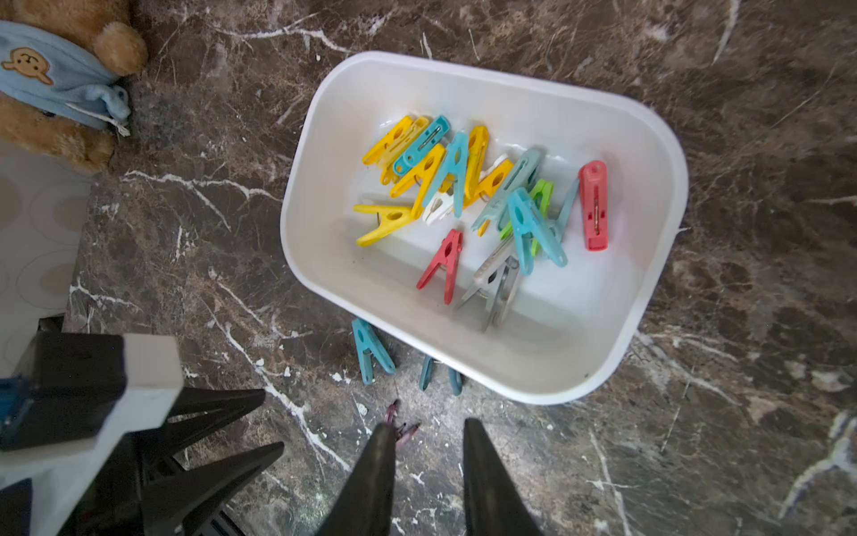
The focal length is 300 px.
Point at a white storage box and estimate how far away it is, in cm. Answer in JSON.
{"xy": [555, 352], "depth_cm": 21.2}
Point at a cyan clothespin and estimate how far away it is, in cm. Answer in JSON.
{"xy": [367, 341], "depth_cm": 26.9}
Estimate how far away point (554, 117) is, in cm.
18.5
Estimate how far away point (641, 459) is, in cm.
20.6
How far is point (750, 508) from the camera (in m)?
0.186
